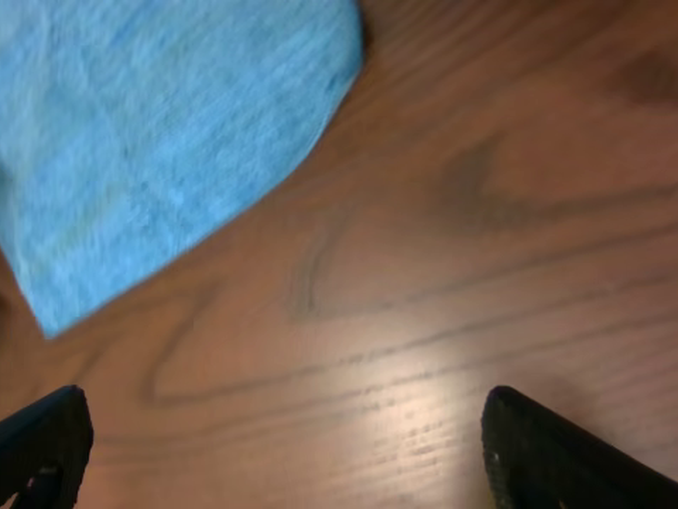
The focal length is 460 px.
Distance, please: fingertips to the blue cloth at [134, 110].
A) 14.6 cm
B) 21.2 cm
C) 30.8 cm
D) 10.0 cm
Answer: B)
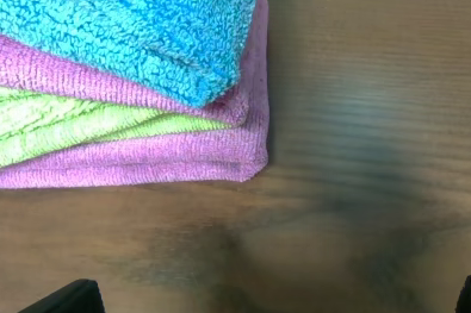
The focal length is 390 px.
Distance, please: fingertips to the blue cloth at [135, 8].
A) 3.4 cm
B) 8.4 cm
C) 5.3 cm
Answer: B)
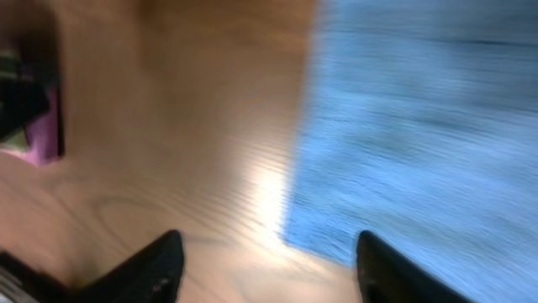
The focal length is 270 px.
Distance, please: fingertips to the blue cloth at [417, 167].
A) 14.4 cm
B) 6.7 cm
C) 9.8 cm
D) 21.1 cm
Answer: A)
